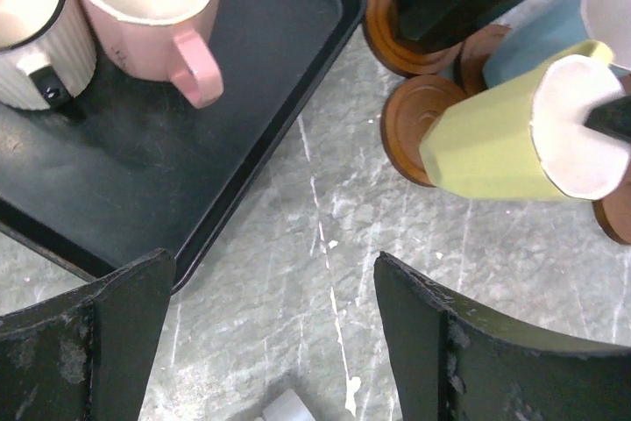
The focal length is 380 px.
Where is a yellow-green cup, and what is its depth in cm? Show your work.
Location: (509, 146)
Edge pixels: (504, 83), (562, 199)
Span in the image = √((562 - 504)² + (199 - 83)²) = 130 px
Physical span ≈ 7.8 cm
Distance = focal length · physical span / span in the image = 380 · 7.8 / 130 = 22.8 cm
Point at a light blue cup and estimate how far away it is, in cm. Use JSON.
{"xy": [618, 22], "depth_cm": 31.0}
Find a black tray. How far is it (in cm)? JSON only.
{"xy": [109, 180], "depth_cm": 28.9}
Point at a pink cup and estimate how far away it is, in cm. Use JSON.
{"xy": [153, 32], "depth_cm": 20.5}
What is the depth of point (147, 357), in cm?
12.2
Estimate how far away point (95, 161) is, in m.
0.287
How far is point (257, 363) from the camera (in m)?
0.311
